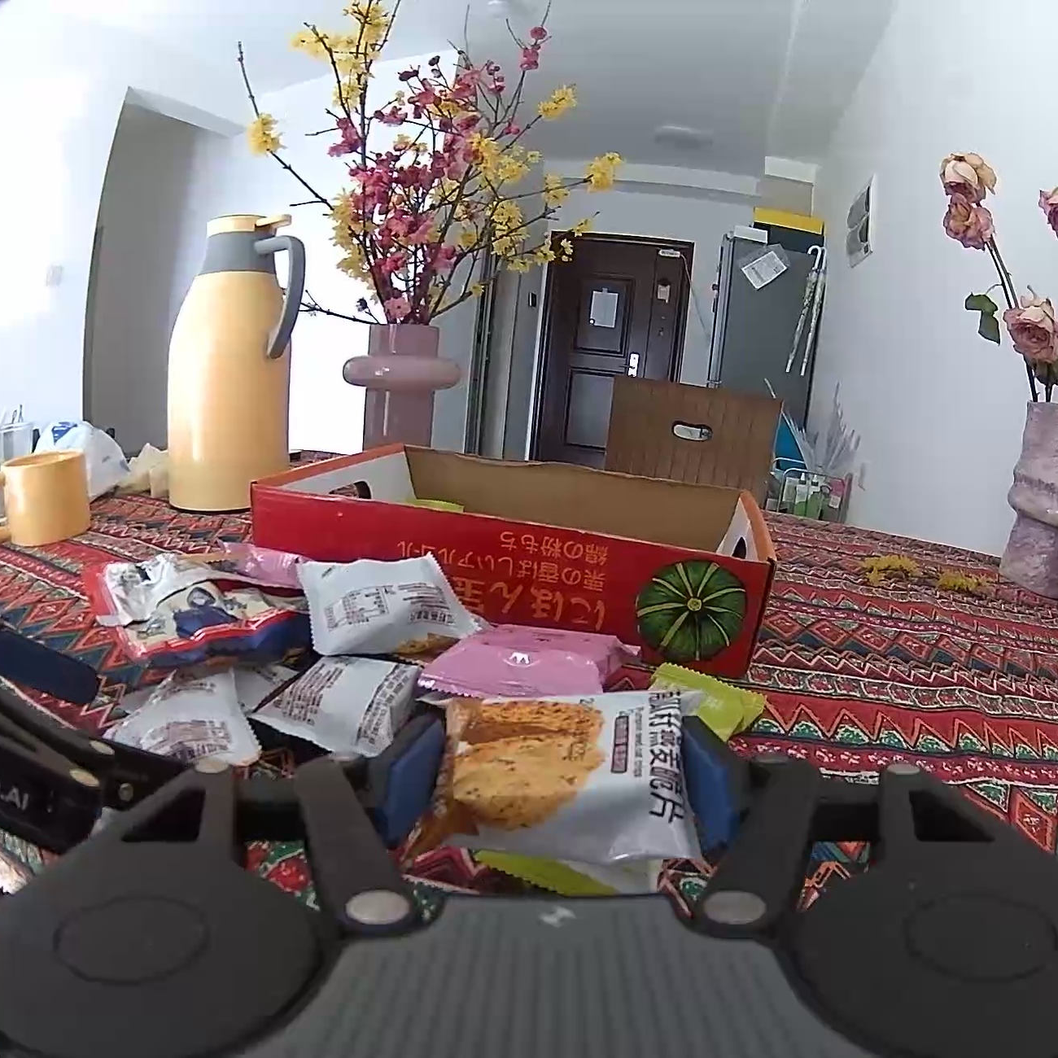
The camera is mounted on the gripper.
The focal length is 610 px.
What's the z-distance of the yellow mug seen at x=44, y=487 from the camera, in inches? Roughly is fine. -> About 15 inches.
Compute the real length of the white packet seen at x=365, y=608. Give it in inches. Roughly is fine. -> About 3 inches.
